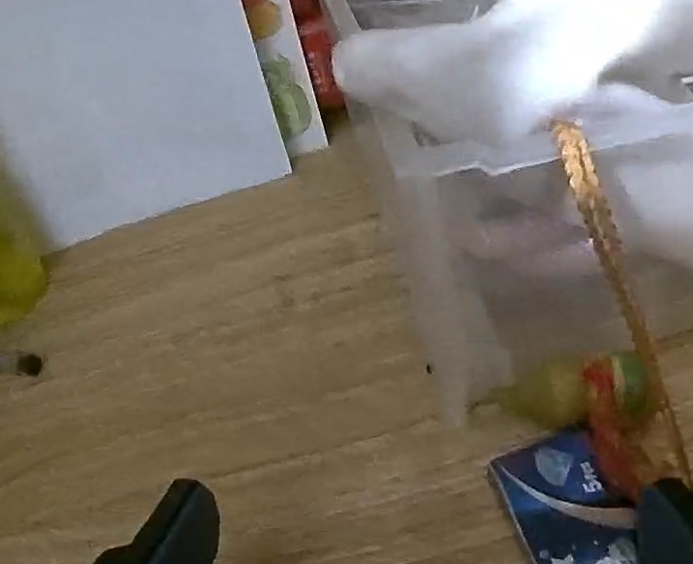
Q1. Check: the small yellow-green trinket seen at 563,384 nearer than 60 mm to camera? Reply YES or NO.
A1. NO

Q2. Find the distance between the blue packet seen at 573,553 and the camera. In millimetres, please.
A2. 109 mm

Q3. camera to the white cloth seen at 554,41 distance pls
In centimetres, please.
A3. 8.8 cm

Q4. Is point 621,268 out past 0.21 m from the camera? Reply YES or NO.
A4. NO

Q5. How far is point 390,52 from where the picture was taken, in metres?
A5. 0.097 m

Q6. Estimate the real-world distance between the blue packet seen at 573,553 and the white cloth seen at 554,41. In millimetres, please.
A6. 100 mm

